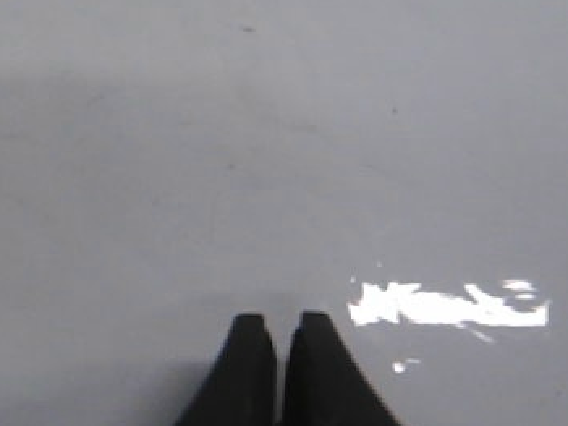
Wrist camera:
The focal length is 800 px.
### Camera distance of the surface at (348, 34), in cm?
It's roughly 14.4cm from the lens.

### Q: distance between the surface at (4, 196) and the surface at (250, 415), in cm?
Best guess: 7.2cm.

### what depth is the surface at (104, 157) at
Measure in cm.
About 14.0cm.

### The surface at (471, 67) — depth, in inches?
Roughly 5.7in.

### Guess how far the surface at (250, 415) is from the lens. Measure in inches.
Close to 3.5in.

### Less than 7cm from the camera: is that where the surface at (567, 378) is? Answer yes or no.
no

